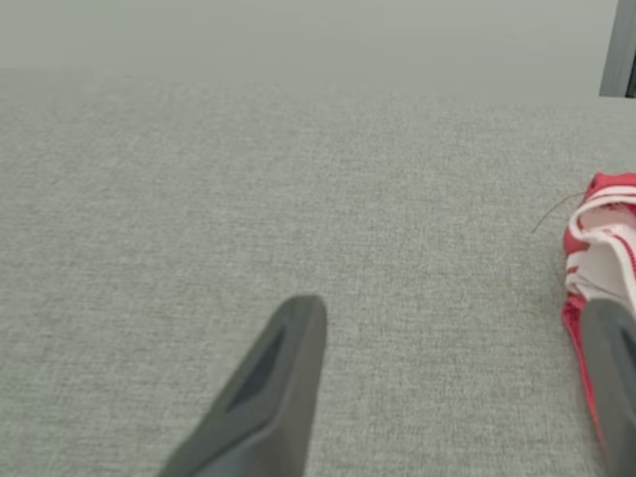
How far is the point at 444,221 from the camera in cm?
27.1

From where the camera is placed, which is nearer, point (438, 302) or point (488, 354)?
point (488, 354)

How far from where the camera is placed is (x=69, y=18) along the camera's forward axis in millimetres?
736

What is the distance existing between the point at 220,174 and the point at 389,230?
0.289ft

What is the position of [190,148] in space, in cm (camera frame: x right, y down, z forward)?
(-5.8, -4.2, 34.4)

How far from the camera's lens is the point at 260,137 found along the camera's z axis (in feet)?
1.162

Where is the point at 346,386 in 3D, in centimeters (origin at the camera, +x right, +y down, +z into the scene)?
(0.9, 4.4, 20.3)

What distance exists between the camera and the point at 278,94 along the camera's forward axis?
408mm

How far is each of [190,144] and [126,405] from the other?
0.555ft

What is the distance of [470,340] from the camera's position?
213 millimetres

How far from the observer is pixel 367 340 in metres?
0.218

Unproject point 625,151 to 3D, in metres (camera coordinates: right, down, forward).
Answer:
(0.153, -0.045, 0.319)

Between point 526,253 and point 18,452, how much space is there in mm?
173

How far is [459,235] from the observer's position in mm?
262

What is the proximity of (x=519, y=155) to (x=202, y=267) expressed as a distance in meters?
0.160

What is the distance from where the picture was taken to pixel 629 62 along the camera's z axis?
0.671 m

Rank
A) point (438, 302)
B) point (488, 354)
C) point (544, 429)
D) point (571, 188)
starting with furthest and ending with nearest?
point (571, 188)
point (438, 302)
point (488, 354)
point (544, 429)

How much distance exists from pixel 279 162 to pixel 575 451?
197 mm

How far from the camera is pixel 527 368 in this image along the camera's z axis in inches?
7.91

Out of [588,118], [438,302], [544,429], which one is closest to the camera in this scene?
[544,429]

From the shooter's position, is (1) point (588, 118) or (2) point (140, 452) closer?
(2) point (140, 452)

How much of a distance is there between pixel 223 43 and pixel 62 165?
0.425 m
